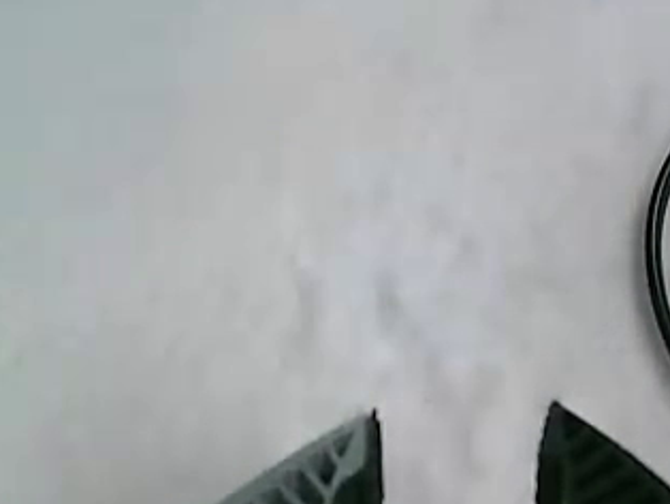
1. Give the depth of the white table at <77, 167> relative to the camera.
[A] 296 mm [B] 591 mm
A
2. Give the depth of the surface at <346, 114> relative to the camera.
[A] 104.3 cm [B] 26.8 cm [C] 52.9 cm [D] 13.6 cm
B
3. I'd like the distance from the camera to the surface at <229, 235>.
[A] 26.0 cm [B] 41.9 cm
A
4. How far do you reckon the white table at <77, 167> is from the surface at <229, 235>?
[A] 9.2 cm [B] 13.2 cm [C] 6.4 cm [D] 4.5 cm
C
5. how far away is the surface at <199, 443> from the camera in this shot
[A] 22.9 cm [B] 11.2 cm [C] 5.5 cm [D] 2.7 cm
A
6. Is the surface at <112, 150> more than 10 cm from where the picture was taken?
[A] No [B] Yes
B
